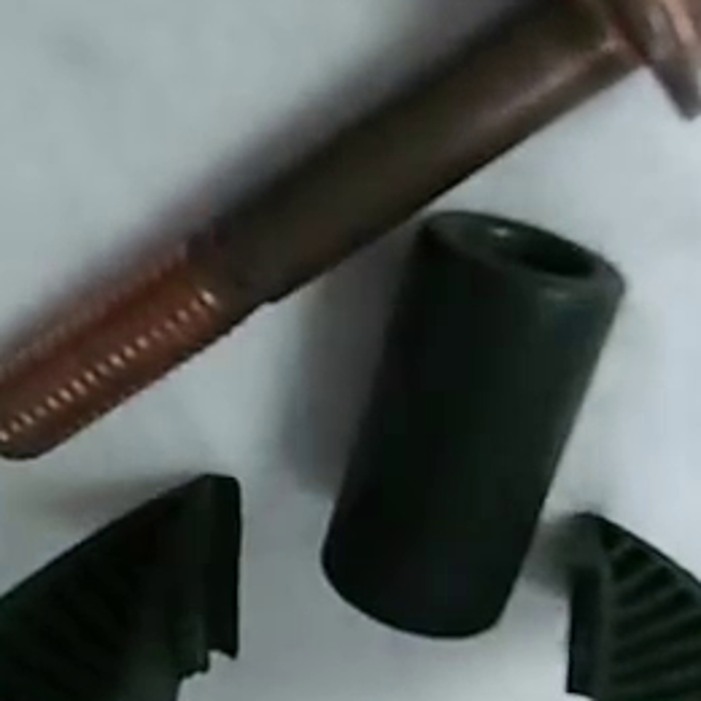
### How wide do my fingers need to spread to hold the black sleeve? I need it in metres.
0.020

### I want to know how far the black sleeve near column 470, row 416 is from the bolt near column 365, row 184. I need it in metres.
0.024

